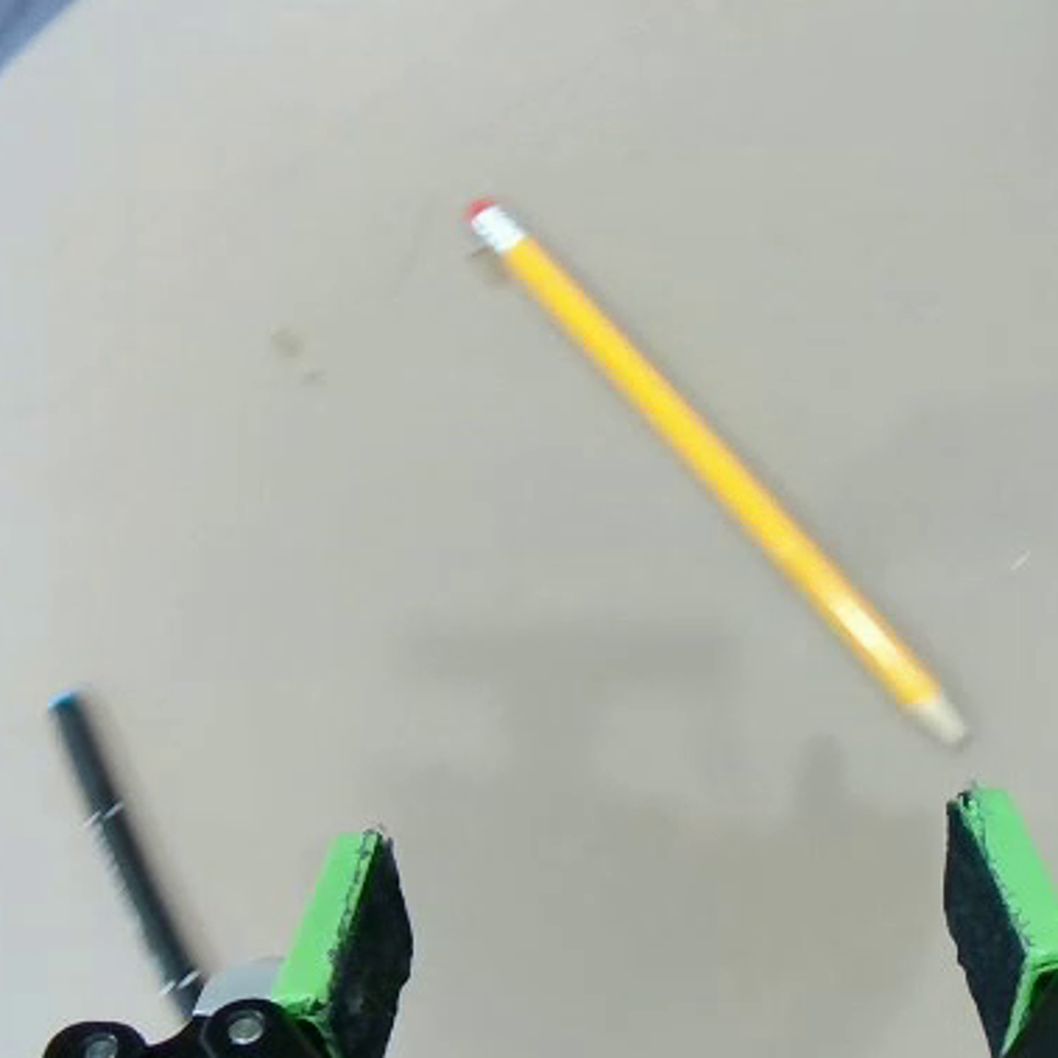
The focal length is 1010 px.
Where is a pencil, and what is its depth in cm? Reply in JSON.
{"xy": [531, 266], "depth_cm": 24.7}
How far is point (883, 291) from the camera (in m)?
0.240
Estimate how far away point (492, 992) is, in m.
0.245
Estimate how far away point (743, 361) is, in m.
0.244
